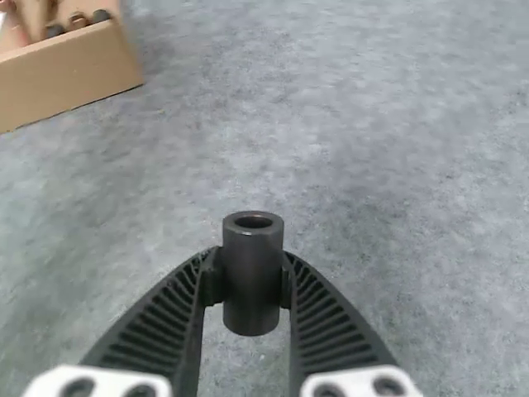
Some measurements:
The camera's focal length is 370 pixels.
Query: What's the minimum gripper opening that fits around the sleeve? Answer in cm.
Result: 1.8 cm
Query: Report the depth value at the sleeve.
a) 38.5 cm
b) 25.8 cm
c) 11.6 cm
d) 17.3 cm
Result: c
Query: So how long's the sleeve?
a) 7.9 cm
b) 4.2 cm
c) 2.3 cm
Result: b
